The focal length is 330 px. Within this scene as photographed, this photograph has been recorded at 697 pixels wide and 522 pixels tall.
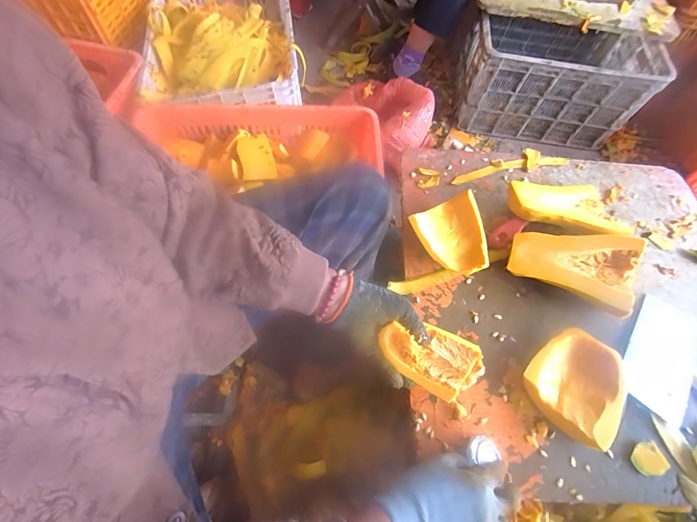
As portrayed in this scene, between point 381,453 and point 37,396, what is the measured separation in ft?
2.028

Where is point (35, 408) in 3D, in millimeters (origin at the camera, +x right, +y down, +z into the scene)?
(-129, 61, 136)

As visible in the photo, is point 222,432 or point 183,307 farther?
point 222,432

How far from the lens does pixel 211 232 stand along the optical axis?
13.18 inches

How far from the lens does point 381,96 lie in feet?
3.232

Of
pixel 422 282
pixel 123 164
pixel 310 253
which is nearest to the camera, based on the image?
pixel 123 164

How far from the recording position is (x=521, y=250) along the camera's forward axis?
0.533 m

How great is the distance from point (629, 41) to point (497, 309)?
105.1 cm

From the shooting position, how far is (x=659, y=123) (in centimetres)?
116.8

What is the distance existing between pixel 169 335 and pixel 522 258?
50.1cm

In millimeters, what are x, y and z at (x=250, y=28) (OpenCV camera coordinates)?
(-246, -584, 826)

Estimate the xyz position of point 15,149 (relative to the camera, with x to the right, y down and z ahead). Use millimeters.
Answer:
(-158, -53, 157)

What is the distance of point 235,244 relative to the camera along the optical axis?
34.2 cm

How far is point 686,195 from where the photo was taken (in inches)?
25.49

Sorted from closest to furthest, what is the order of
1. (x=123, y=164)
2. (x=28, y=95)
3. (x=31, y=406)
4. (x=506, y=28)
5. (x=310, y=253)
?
(x=31, y=406) → (x=28, y=95) → (x=123, y=164) → (x=310, y=253) → (x=506, y=28)

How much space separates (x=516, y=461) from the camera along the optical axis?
16.87 inches

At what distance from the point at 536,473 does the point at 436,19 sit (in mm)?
1385

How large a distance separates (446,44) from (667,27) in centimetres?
64.9

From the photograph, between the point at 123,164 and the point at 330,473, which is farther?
the point at 330,473

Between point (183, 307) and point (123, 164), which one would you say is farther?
point (183, 307)

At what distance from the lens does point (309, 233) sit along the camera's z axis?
0.417 m

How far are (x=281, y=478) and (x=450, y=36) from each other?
57.18 inches

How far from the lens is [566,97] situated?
96.2 cm
